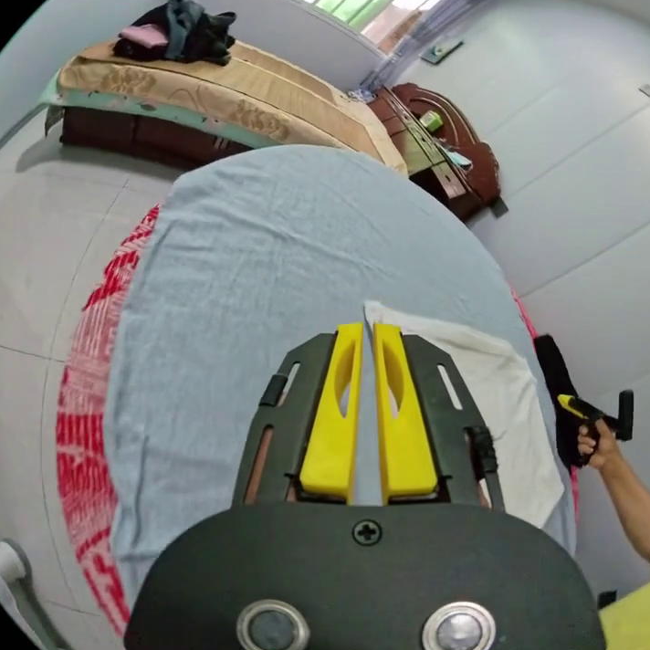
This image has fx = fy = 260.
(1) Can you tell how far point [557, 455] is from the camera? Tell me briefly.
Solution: Roughly 538 mm.
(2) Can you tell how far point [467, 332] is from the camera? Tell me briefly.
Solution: Approximately 444 mm.
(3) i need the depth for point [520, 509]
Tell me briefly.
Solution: About 307 mm from the camera.
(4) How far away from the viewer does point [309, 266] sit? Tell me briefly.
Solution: 295 mm or so.
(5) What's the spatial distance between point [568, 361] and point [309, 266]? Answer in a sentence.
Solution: That's roughly 1284 mm.
